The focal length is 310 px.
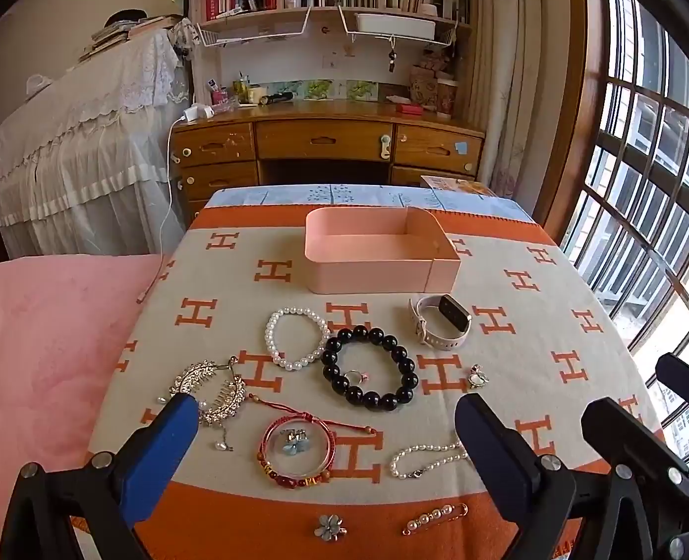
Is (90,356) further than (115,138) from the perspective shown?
No

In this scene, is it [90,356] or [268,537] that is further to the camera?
[90,356]

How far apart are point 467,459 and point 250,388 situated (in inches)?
7.93

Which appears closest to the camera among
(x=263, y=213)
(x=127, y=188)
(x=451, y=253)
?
(x=451, y=253)

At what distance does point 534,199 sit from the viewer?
90.2cm

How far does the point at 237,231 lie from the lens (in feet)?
1.487

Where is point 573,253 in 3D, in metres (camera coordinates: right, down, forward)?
(0.829, -0.118, 0.875)

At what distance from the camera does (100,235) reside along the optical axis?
110.7cm

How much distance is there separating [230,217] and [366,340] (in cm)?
33.0

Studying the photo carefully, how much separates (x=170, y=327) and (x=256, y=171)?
930mm

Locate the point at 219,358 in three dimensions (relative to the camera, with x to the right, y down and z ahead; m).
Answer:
(-0.122, 0.076, 0.275)

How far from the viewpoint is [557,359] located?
284 millimetres

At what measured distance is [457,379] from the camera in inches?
10.54

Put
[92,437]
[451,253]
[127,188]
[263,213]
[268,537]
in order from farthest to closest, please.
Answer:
[127,188] > [263,213] > [451,253] > [92,437] > [268,537]

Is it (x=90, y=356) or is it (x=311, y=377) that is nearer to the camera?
(x=311, y=377)

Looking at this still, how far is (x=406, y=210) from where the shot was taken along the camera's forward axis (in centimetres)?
42.9

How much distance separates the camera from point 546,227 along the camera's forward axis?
0.868m

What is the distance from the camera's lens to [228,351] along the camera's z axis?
0.926 ft

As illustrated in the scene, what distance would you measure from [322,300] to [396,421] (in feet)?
0.525

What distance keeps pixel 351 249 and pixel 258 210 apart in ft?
0.654

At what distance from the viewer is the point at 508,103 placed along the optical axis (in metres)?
0.848

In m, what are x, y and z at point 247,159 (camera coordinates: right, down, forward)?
(-0.357, -0.465, 1.055)

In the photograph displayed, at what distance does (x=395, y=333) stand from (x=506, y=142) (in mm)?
1012
